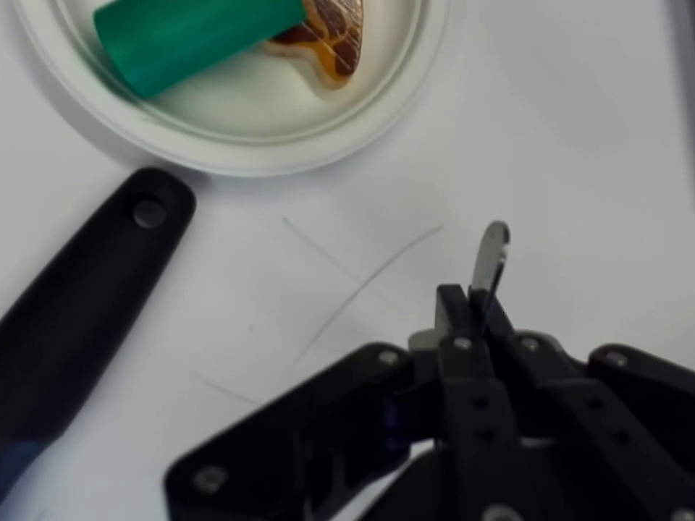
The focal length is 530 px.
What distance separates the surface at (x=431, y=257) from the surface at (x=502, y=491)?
Close to 15.1 cm.
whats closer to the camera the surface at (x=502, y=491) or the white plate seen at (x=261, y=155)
The surface at (x=502, y=491) is the nearer one.
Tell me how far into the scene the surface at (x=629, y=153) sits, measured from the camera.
Roughly 23.7 cm from the viewpoint.
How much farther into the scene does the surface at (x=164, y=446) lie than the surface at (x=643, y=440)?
11.4 cm farther.
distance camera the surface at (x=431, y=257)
Its depth is about 22.0 cm.
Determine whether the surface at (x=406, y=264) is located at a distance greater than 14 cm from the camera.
yep
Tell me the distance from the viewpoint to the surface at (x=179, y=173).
About 19.8 cm.
